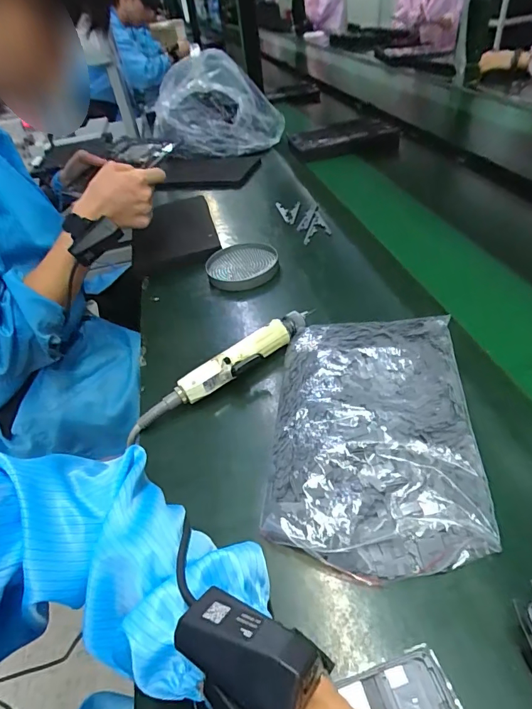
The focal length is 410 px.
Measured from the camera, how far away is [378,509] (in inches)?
13.43

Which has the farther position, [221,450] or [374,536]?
[221,450]

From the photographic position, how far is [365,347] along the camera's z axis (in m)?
0.457

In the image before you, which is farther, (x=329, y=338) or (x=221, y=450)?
(x=329, y=338)

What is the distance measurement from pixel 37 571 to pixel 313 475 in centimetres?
20.8

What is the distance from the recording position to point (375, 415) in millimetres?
390

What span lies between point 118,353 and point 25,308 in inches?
7.93

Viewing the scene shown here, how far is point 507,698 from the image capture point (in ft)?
0.856

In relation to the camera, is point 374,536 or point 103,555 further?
point 374,536

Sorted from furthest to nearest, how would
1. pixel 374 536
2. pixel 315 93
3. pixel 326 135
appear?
1. pixel 315 93
2. pixel 326 135
3. pixel 374 536

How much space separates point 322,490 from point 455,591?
11.6 centimetres

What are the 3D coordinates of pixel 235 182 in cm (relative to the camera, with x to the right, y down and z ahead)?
(-7.2, -40.8, 98.4)

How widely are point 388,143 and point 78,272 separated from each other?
0.864 metres

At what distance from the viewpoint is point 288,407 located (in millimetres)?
425

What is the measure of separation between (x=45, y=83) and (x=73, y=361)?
0.430m

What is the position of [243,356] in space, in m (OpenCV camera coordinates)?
(-0.026, 0.003, 0.487)

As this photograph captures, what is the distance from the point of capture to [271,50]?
229.5 cm

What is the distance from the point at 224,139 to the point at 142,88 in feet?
3.714

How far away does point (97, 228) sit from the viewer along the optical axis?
0.548m

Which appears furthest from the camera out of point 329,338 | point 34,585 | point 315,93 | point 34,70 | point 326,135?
point 315,93

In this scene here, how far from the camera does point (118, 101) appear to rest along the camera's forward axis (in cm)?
149.2

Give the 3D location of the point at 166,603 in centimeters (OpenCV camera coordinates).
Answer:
(-5.7, 14.2, 23.7)

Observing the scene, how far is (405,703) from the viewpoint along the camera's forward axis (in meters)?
0.239
